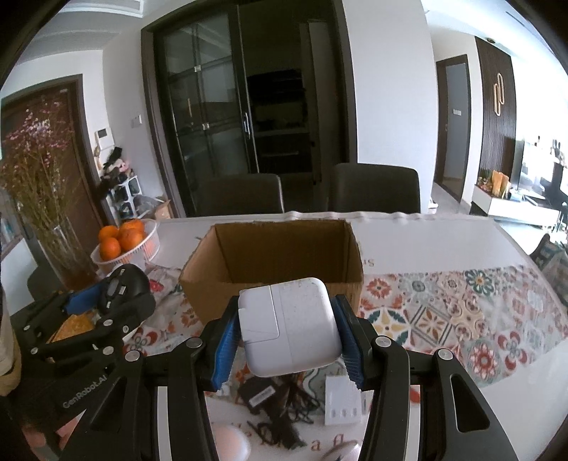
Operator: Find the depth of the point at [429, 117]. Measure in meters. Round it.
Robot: 1.07
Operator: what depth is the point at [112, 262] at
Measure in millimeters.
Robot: 461
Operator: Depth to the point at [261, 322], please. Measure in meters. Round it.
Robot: 0.09
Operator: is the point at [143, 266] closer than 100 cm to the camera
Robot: Yes.
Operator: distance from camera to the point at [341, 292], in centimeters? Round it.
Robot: 23
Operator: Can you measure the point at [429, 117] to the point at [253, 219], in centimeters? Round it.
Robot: 137
